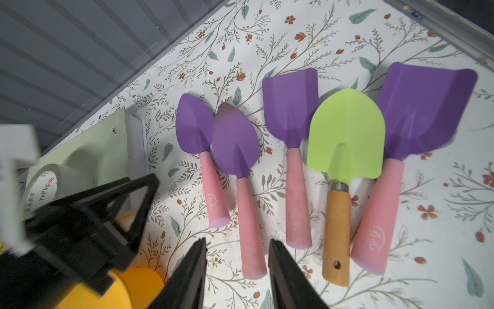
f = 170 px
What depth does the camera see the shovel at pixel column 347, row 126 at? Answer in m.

0.203m

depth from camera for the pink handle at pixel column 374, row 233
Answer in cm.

15.5cm

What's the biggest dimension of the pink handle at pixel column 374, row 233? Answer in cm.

10.4cm

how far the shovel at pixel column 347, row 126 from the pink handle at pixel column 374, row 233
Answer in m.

0.108m

